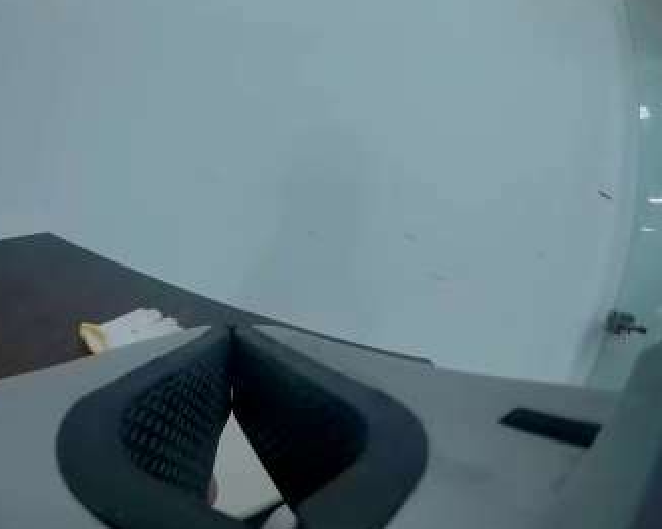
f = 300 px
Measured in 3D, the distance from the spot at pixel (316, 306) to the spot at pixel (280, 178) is 0.392 metres.
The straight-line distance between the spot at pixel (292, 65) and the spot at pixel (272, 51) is 0.077 metres.
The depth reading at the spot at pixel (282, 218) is 0.854 metres.
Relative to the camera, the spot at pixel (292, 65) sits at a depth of 0.763 metres.
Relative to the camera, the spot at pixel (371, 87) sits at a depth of 0.826 metres.
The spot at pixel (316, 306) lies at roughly 0.932 metres from the camera.
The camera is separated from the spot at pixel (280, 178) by 0.828 metres.
